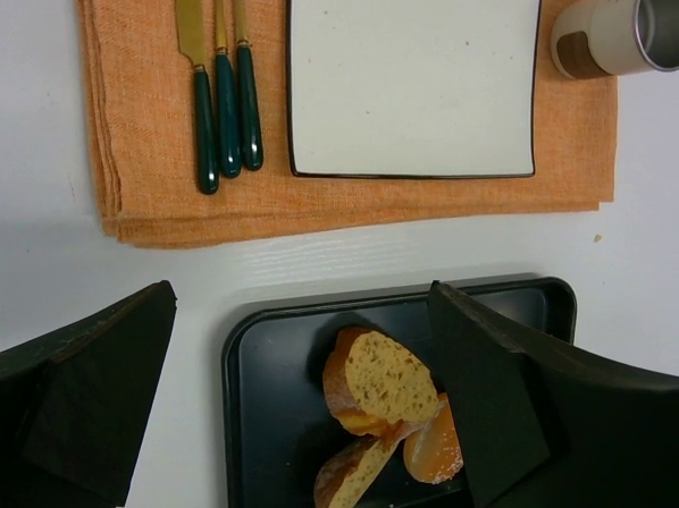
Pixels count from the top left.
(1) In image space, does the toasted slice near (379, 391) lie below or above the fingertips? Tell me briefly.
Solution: In the photo, the toasted slice near (379, 391) is below the fingertips.
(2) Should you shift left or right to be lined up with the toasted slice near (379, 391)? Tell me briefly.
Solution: The answer is right.
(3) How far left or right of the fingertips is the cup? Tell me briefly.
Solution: Estimate: 23.0 centimeters right.
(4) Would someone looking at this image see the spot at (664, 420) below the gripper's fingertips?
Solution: Yes.
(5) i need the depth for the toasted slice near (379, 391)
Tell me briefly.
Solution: The toasted slice near (379, 391) sits about 35.4 centimeters away.
